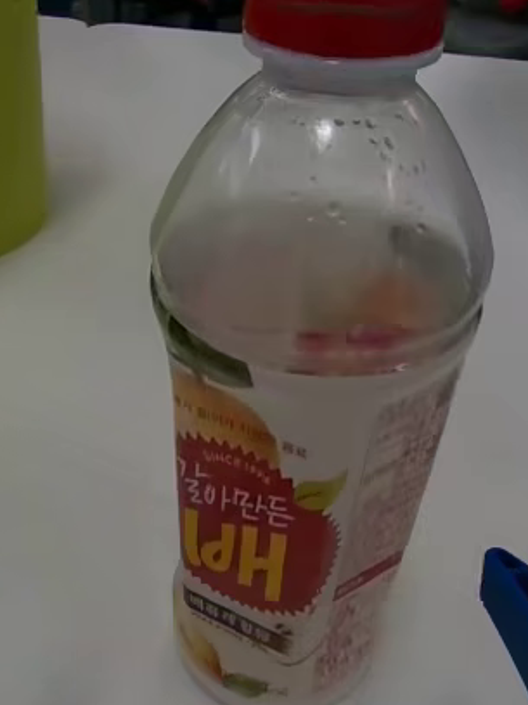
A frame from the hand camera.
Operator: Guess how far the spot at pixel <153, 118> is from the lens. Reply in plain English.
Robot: Roughly 58.3 cm from the viewpoint.
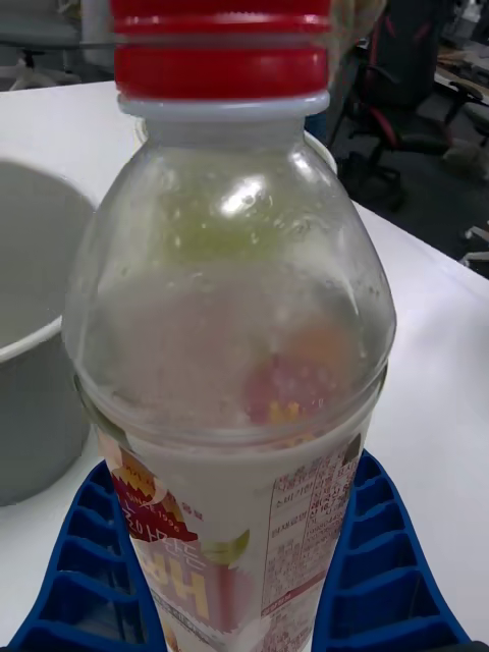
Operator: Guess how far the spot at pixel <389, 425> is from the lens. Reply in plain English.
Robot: Roughly 49.4 cm from the viewpoint.
